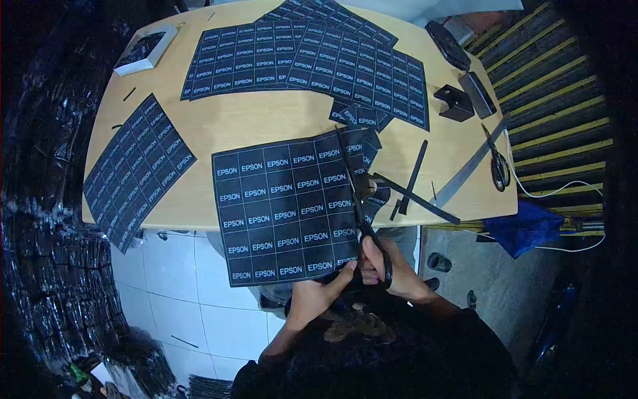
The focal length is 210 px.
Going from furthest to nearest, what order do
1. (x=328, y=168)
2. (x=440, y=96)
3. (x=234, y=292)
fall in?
(x=234, y=292), (x=440, y=96), (x=328, y=168)

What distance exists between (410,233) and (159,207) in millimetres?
1216

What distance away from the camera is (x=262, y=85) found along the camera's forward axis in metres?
0.311

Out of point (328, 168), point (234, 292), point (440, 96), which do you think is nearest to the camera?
point (328, 168)

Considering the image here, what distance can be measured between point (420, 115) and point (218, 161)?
1.277ft

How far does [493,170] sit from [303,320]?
564 millimetres

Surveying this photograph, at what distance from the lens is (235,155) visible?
0.301 m

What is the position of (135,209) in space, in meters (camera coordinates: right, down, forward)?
(-0.314, 0.015, 0.273)

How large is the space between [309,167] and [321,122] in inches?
3.20

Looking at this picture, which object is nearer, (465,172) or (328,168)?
(328,168)

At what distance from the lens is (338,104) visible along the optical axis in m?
0.322

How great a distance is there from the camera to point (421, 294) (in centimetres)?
24.2

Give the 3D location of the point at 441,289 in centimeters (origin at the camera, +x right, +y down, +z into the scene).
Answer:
(97.3, 63.8, 114.9)

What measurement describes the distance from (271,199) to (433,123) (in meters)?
0.360

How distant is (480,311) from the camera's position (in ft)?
4.004

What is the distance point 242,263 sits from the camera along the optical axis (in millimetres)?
288

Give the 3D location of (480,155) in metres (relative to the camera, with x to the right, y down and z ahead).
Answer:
(0.431, -0.114, 0.363)

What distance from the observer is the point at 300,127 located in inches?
12.29

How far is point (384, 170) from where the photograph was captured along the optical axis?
32.5cm

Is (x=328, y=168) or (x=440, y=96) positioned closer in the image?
(x=328, y=168)

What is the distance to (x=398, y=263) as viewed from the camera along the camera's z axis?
0.249 m

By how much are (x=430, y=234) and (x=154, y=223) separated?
5.605ft

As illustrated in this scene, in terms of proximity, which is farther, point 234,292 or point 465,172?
point 234,292
